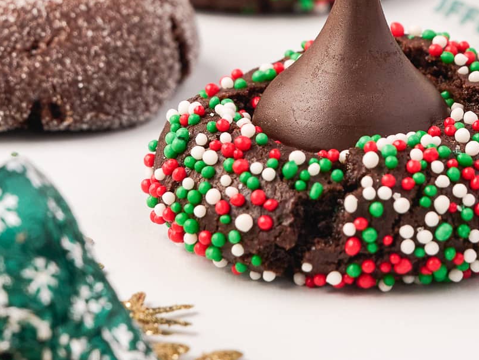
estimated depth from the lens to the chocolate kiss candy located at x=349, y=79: 26.9 cm
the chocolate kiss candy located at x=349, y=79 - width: 1.8 cm
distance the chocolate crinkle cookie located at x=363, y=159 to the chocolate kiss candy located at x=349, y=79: 1.0 cm
